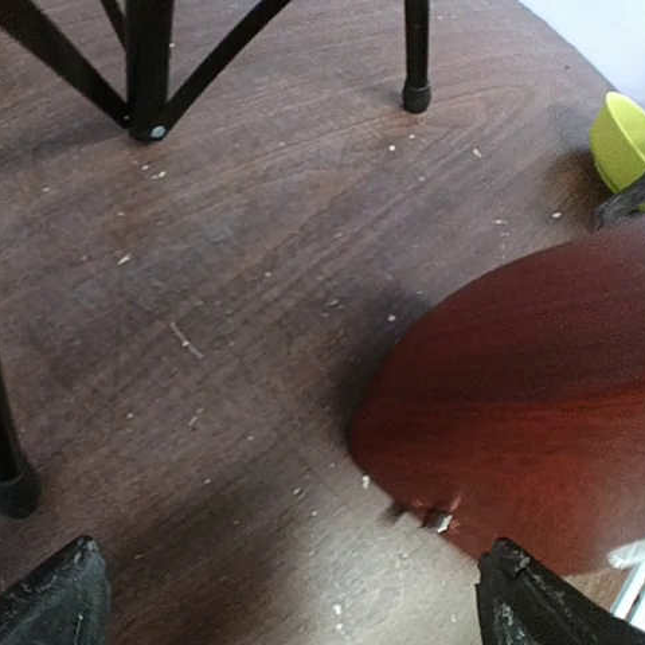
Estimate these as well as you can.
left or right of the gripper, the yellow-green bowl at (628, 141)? Right
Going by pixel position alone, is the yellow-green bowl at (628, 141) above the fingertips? Yes
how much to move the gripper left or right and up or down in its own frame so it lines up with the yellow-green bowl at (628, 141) Right: 0.246 m, up: 0.115 m
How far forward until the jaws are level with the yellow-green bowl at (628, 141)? 0.224 m
